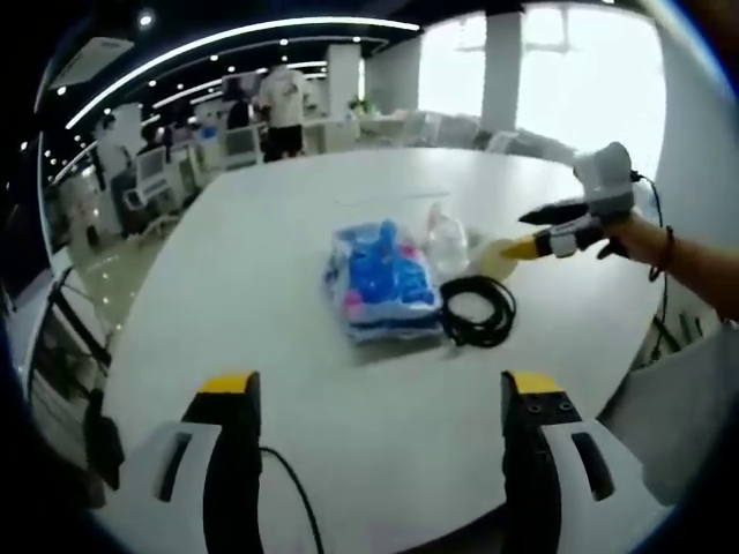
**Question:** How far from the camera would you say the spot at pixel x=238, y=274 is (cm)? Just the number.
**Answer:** 34.1

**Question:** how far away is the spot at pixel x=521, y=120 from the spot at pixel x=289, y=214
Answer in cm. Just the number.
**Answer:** 285.7

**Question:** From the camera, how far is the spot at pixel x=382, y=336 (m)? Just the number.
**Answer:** 0.241

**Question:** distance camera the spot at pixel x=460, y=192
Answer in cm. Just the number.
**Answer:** 62.0

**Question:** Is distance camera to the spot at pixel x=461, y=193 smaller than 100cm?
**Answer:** yes

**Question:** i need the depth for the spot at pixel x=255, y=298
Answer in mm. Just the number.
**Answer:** 302

